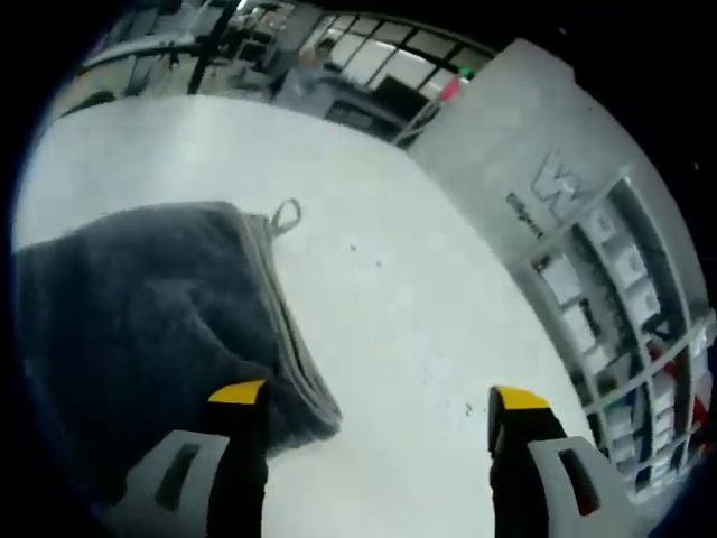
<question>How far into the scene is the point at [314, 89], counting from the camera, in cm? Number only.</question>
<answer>153.9</answer>
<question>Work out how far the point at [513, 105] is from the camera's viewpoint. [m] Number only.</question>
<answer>1.574</answer>
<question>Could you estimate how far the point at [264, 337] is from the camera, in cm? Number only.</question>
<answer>12.3</answer>
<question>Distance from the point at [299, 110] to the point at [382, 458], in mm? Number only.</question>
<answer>2399</answer>
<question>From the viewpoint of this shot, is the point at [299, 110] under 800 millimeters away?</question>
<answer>Nope.</answer>
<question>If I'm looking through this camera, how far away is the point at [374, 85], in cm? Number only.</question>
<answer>315.3</answer>
